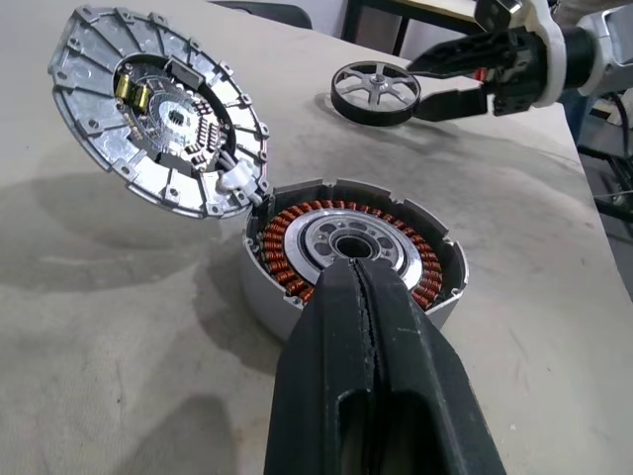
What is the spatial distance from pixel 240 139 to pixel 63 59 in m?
0.072

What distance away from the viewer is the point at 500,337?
0.170 meters

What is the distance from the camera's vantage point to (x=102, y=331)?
0.139 metres

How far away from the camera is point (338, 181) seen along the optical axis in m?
0.191

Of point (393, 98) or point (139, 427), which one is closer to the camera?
point (139, 427)

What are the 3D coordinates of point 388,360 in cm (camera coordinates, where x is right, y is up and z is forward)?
(1.2, -1.9, 6.0)

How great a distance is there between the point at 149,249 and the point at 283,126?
167 mm

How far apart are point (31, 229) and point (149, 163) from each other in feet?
0.262

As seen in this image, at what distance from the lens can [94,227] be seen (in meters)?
0.177

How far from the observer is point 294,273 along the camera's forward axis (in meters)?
0.146

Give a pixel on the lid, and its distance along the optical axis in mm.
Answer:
(158, 110), 152 mm

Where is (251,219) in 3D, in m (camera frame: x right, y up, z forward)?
(-0.026, 0.008, 0.161)

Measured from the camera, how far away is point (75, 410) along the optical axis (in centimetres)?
11.7

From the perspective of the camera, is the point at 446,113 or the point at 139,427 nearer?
the point at 139,427

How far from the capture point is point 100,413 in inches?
4.63

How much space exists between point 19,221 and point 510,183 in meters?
0.309

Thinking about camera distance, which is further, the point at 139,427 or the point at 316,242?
the point at 316,242

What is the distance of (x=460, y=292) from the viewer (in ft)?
0.470
